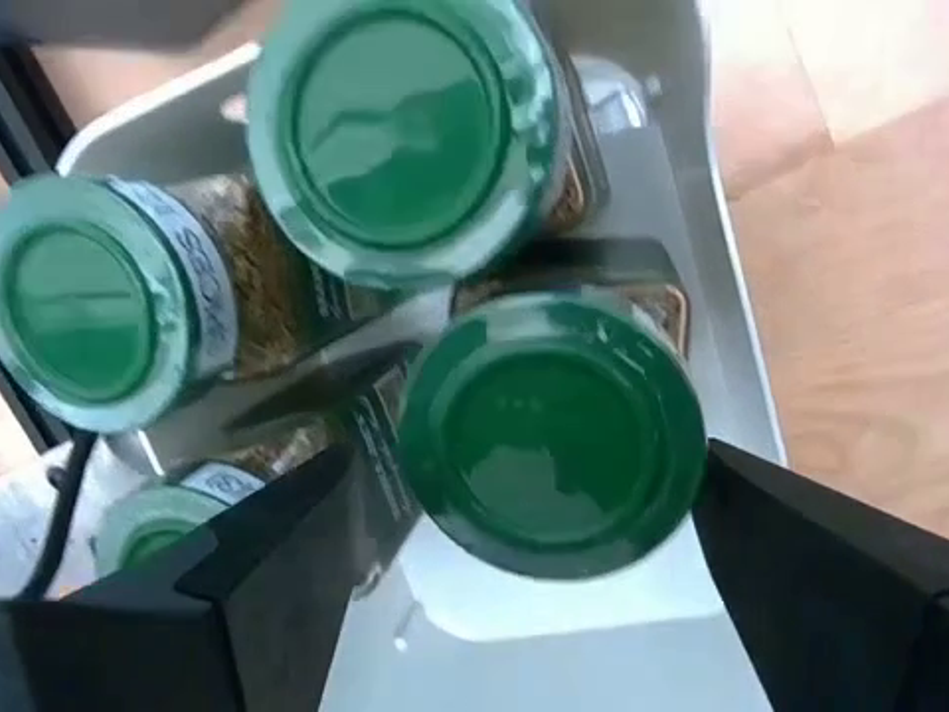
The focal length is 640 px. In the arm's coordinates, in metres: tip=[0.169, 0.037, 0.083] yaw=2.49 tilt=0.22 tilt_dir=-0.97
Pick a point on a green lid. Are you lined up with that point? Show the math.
Green lid: at (554, 432)
Where the gripper would land: (519, 474)
Offset right in the picture: about 0.007 m
Offset up in the picture: about 0.017 m
Picture right, in the arm's axes = (cos(yaw), sin(yaw)) = (cos(2.49), sin(2.49)) = (-0.795, 0.606)
Picture up, in the arm's axes = (-sin(yaw), cos(yaw)) = (-0.606, -0.795)
Move = offset right * picture right + offset up * picture up = 0.007 * (-0.795, 0.606) + 0.017 * (-0.606, -0.795) = (-0.016, -0.009) m
New position = tip + move = (0.169, 0.037) + (-0.016, -0.009) = (0.153, 0.028) m
Length of the move = sqrt((-0.016)^2 + (-0.009)^2) = 0.018 m
Lined up (within 0.02 m)? 0.018 < 0.02, so yes
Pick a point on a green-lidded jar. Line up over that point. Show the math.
Green-lidded jar: at (412, 117)
Where the gripper would land: (519, 474)
Offset right in the picture: about -0.013 m
Offset up in the picture: about 0.057 m
Picture right, in the arm's axes = (cos(yaw), sin(yaw)) = (cos(2.49), sin(2.49)) = (-0.795, 0.606)
Picture up, in the arm's axes = (-sin(yaw), cos(yaw)) = (-0.606, -0.795)
Move = offset right * picture right + offset up * picture up = -0.013 * (-0.795, 0.606) + 0.057 * (-0.606, -0.795) = (-0.024, -0.053) m
New position = tip + move = (0.169, 0.037) + (-0.024, -0.053) = (0.145, -0.016) m
Length of the move = sqrt((-0.024)^2 + (-0.053)^2) = 0.058 m
Already lined up (within 0.02 m)? 0.058 >= 0.02, so no
